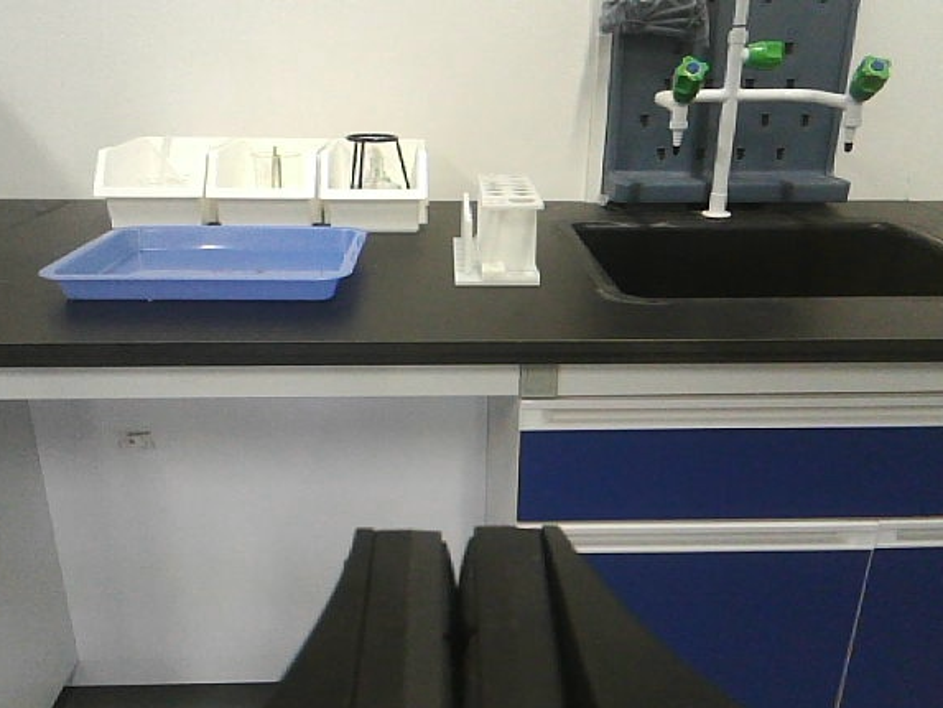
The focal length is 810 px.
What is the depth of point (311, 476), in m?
1.24
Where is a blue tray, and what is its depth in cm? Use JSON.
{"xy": [183, 259], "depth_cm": 105.8}
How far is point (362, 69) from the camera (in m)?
1.37
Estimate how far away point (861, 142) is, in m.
1.45
